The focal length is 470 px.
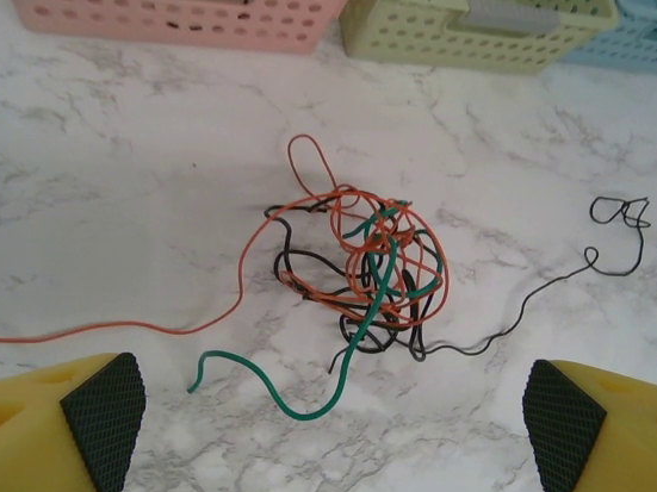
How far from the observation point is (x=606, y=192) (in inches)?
16.43

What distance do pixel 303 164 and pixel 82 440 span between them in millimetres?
268

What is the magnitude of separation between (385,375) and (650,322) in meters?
0.252

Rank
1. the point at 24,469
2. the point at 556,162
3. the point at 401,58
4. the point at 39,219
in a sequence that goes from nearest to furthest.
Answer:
the point at 24,469 < the point at 39,219 < the point at 401,58 < the point at 556,162

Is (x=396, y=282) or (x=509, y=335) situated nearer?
(x=396, y=282)

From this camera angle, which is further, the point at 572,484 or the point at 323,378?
the point at 323,378

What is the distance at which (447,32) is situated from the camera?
13.35 inches

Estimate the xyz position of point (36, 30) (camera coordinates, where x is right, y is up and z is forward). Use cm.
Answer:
(-18.5, 13.7, 28.9)

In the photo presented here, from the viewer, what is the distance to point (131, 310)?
0.267m

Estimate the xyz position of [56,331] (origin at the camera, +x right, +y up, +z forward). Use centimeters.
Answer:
(-14.8, -4.7, 25.2)

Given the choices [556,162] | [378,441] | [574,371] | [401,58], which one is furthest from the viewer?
[556,162]

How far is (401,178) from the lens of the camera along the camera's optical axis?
350 mm

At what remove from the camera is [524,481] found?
314 millimetres

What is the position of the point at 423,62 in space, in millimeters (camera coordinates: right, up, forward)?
(79, 152, 381)

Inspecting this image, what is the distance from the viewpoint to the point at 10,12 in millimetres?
291

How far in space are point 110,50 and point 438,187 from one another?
251mm

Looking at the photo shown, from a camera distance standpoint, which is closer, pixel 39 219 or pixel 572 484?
pixel 572 484

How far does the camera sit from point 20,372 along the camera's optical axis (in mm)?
246

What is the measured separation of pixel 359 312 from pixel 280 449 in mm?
94

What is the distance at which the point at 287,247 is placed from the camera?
0.999ft

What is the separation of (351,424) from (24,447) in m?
0.247

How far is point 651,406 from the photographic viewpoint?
71 mm

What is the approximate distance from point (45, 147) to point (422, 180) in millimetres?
255
